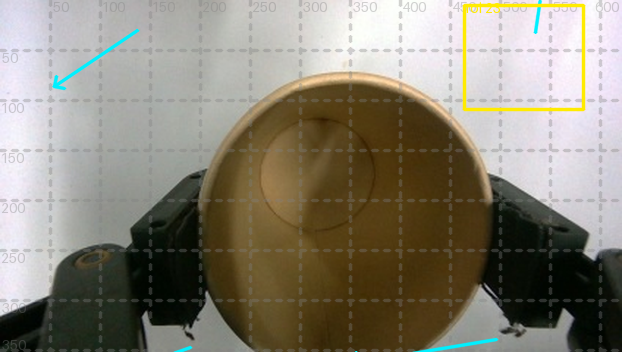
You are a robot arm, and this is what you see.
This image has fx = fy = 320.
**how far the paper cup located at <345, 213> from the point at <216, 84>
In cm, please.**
8.4 cm

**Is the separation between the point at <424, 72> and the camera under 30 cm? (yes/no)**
Yes

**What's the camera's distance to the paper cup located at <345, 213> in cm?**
15.1 cm

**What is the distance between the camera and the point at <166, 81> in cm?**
14.1 cm

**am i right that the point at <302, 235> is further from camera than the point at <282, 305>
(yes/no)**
Yes

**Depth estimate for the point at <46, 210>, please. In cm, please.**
14.9 cm

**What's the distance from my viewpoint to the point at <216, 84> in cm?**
14.3 cm

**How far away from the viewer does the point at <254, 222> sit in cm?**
11.7 cm

